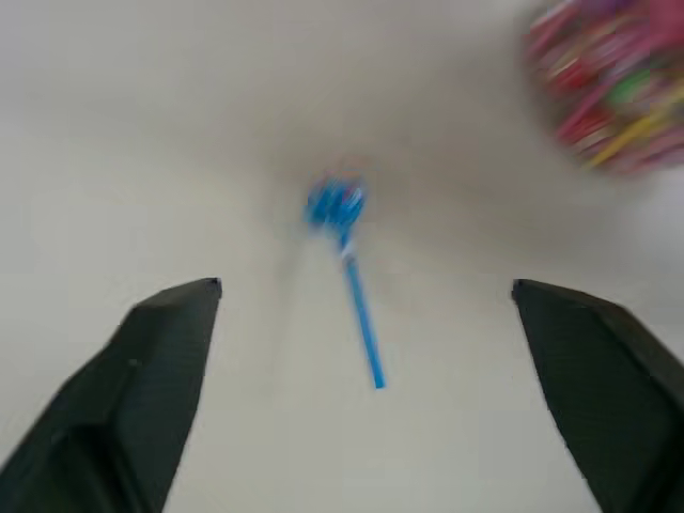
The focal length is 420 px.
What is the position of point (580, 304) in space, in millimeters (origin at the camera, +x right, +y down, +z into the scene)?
(44, 8, 77)

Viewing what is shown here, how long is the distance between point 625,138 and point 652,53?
4.1 centimetres

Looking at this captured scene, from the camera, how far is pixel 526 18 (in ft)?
0.79

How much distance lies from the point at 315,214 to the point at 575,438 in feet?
0.41

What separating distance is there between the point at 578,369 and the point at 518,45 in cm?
22.0

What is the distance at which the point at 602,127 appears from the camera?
0.22 m

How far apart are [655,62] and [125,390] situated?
24.4 cm

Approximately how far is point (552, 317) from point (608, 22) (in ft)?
0.61

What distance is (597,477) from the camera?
6.9 cm

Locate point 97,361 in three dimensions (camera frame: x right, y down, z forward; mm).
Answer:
(-37, 16, 63)

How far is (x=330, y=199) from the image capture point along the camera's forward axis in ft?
0.57

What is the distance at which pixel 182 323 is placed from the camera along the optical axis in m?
0.08

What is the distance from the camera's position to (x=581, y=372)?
0.07m

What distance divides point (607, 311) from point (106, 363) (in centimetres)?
8.2

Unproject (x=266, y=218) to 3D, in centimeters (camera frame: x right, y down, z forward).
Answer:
(-3.1, -1.6, 17.4)

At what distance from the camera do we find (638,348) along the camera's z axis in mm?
65

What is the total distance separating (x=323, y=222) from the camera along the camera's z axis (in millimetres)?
178

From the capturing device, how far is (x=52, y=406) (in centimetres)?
6.0
